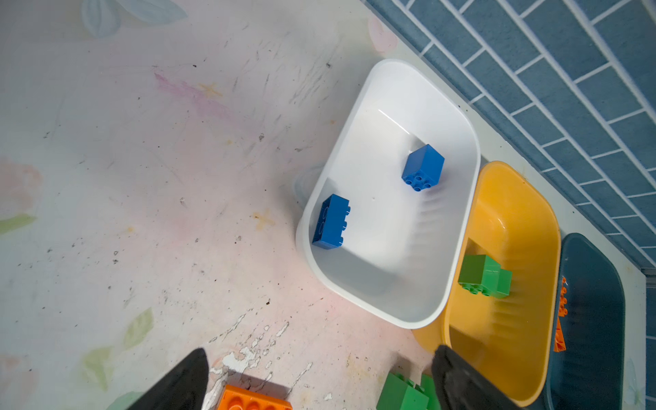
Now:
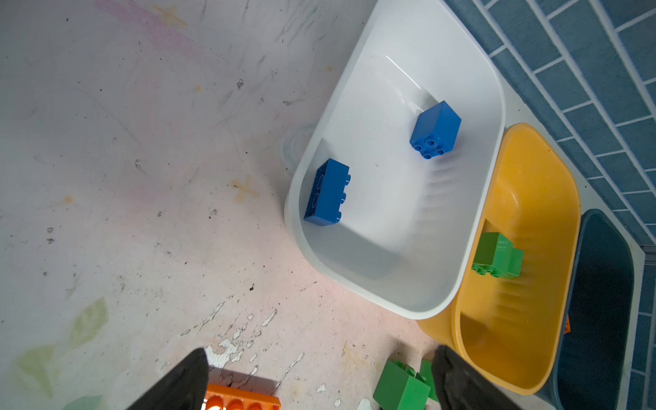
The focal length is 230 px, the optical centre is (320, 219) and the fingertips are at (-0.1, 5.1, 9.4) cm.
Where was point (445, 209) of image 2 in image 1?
[434, 234]
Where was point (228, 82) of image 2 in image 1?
[252, 136]
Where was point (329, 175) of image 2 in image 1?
[333, 207]
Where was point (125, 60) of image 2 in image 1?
[176, 124]
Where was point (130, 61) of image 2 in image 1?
[180, 124]
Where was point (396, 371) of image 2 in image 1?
[396, 382]
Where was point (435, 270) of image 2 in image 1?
[426, 286]
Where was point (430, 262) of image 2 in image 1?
[423, 279]
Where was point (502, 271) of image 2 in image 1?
[491, 289]
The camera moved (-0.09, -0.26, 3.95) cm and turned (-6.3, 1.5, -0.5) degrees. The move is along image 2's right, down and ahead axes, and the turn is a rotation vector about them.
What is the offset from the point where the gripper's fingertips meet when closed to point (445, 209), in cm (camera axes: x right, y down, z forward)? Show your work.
In image 1: (434, 234)
Lens distortion: small
With the camera's turn undone = (434, 234) rotated by (6.3, -1.5, 0.5) degrees = (426, 210)
Parallax in x = 426 - 445 = -19 px
Pixels from centre = 426 - 320 = 106 px
Depth = (focal length * move right - pixels from centre * move ahead) / parallax = (230 * (-0.09) - 106 * 3.95) / (-19) = (-20.7 - 418.7) / (-19) = -439.4 / (-19) = 23.1 cm
Right of the camera = (x - centre x) * depth / focal length = (445 - 320) * 23.1 / 230 = 12.6 cm
Down from the camera = (y - centre y) * depth / focal length = (209 - 219) * 23.1 / 230 = -1.0 cm
From the fingertips = (right, down, depth) - fingertips = (12.6, -1.0, 23.1) - (-0.1, 5.1, 9.4) = (12.7, -6.1, 13.7) cm
Would the fingertips close on that exact spot? no
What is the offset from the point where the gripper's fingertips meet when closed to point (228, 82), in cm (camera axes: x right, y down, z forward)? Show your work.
In image 1: (252, 136)
Lens distortion: small, but non-square pixels can throw off triangulation
Estimated depth ≈ 19.1 cm
Right of the camera ≈ -7.7 cm
Down from the camera ≈ -10.6 cm
From the fingertips = (right, down, depth) - fingertips = (-7.7, -10.6, 19.1) - (-0.1, 5.1, 9.4) = (-7.6, -15.7, 9.7) cm
Would the fingertips close on that exact spot? no
